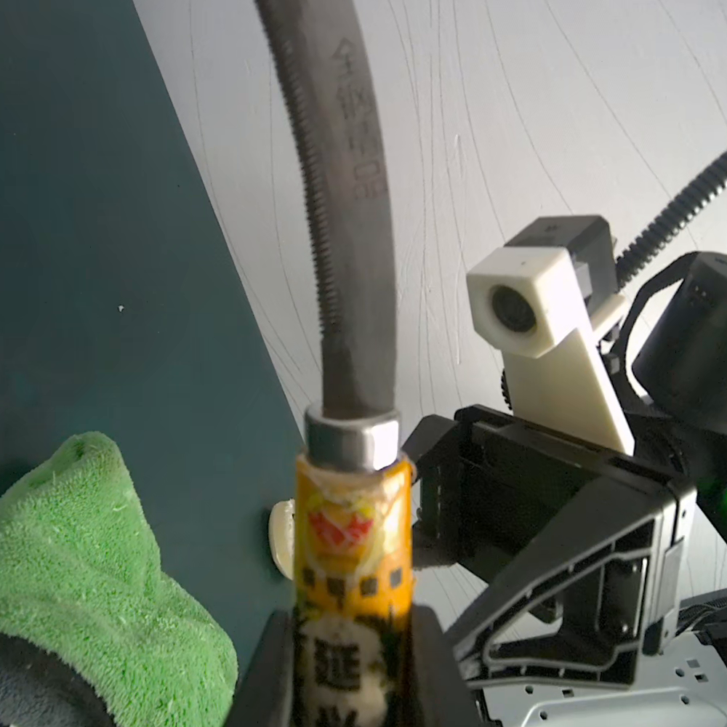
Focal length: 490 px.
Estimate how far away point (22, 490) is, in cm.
20.0
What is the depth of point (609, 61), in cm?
54.7
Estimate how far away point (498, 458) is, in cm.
20.4
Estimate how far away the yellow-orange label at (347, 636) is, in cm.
7.1
